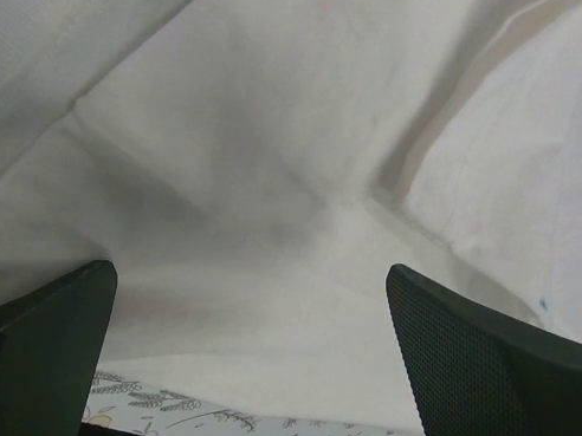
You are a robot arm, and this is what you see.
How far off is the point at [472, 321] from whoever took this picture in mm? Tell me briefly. It's roughly 97 millimeters from the lens.
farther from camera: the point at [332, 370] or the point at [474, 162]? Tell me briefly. My answer is the point at [332, 370].
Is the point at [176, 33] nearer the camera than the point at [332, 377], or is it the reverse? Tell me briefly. The point at [176, 33], by the look of it.
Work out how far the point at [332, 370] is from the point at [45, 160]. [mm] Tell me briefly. Straight line: 175 millimeters.
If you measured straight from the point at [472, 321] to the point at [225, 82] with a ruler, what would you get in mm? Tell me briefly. approx 88 millimeters
